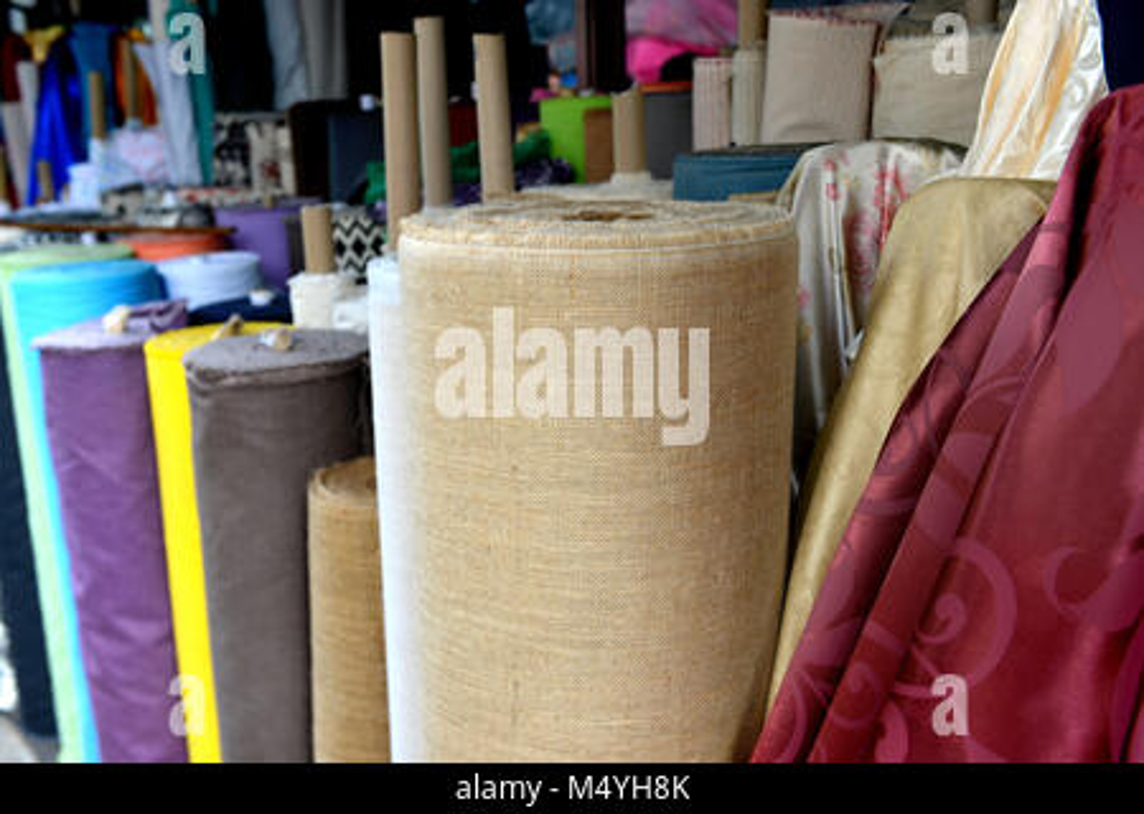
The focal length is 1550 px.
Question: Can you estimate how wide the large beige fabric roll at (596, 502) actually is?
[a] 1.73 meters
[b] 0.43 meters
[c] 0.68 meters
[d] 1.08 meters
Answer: [b]

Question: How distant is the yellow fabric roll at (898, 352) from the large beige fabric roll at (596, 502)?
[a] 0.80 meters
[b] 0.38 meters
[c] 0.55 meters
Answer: [b]

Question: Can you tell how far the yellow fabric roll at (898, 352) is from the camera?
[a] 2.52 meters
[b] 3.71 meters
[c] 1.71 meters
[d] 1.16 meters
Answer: [c]

